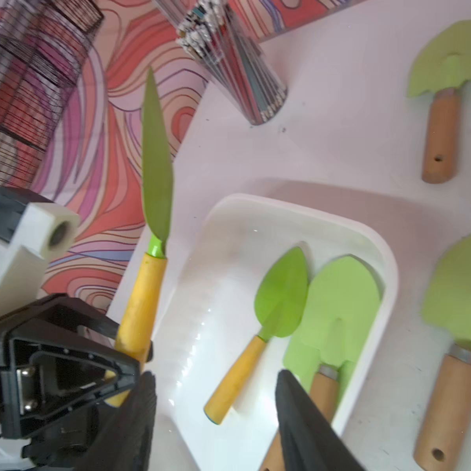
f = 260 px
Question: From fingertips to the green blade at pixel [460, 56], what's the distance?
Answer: 37.8 cm

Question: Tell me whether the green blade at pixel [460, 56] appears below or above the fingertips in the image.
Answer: above

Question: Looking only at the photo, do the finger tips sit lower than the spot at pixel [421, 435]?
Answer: no

